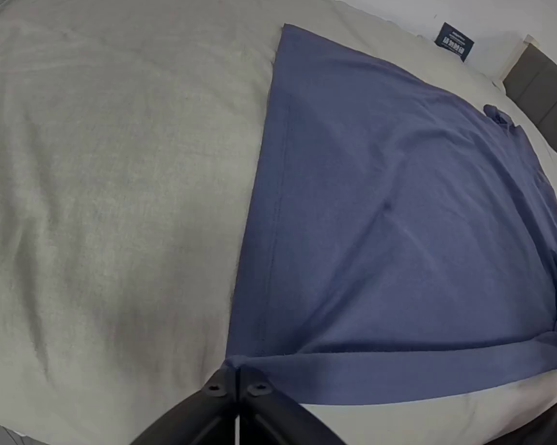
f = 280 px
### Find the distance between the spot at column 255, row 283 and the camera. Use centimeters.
Somewhere near 17.5 centimeters.

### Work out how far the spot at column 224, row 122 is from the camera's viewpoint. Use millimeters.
About 232 millimeters.

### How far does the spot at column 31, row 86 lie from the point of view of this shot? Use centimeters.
Roughly 20.7 centimeters.

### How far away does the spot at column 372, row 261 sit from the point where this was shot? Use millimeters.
About 206 millimeters from the camera.

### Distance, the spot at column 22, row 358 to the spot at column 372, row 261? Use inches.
Looks like 10.2 inches.

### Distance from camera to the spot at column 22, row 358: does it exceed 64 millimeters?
Yes

